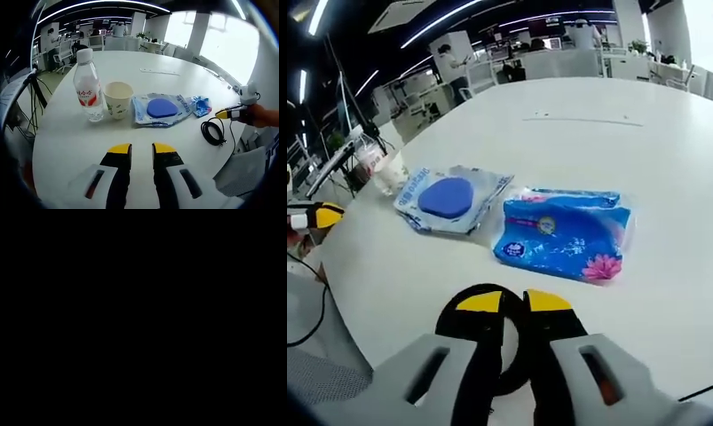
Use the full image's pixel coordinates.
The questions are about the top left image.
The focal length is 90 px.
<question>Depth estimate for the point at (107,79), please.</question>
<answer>38.7 cm</answer>
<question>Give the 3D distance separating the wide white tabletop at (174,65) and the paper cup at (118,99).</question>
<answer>77.1 cm</answer>
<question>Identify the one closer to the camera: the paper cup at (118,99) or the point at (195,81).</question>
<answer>The paper cup at (118,99)</answer>
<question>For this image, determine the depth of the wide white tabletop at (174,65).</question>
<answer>77.4 cm</answer>
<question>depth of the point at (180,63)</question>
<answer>95.0 cm</answer>
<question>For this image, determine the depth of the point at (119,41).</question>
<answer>91.2 cm</answer>
